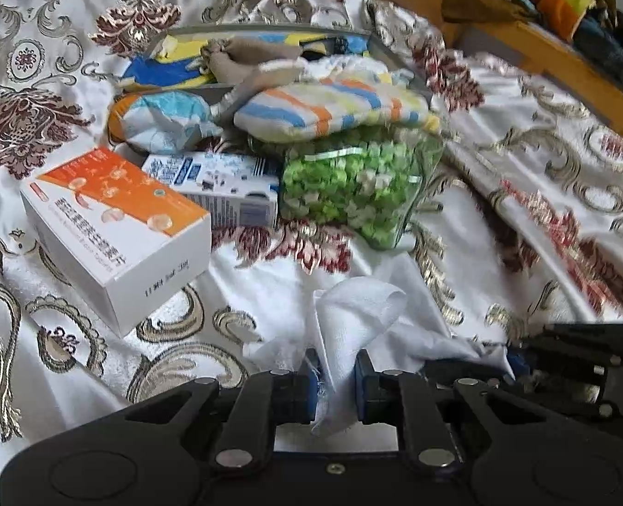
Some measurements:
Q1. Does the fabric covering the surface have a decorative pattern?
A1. Yes, the fabric has a decorative pattern of swirls and dark red motifs.

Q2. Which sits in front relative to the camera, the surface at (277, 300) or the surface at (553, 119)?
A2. I'd say the surface at (277, 300).

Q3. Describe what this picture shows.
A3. A black gripper holds a piece of white cloth over a patterned bedspread, with boxes, a clear bag of green pieces and a tray of fabric items lying beyond it.

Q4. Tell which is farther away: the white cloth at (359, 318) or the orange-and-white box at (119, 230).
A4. The orange-and-white box is further.

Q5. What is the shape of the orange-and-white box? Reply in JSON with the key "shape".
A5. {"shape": "rectangular box"}

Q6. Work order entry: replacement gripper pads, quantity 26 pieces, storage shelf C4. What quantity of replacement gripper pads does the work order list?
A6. The work order lists 26 pieces.

